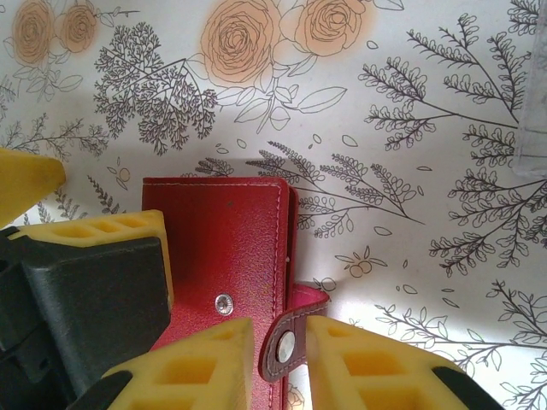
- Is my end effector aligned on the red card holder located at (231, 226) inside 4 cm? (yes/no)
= yes
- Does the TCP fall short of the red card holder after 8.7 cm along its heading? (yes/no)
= no
